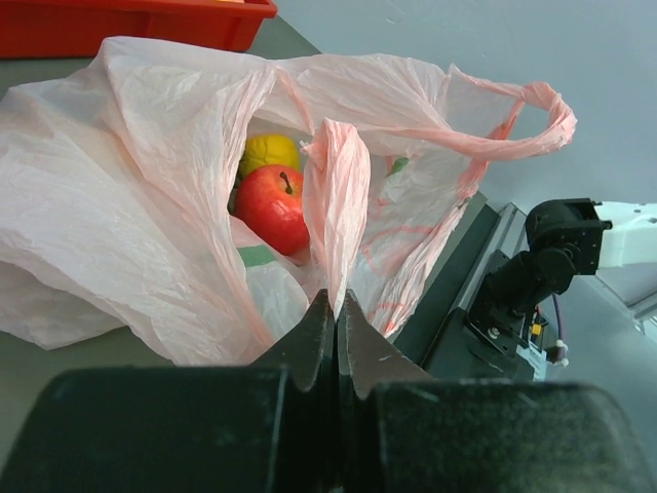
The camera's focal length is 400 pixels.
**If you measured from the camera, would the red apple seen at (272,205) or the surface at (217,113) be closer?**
surface at (217,113)

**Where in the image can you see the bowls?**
bowls not found

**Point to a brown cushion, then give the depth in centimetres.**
brown cushion not visible

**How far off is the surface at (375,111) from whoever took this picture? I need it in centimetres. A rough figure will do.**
29

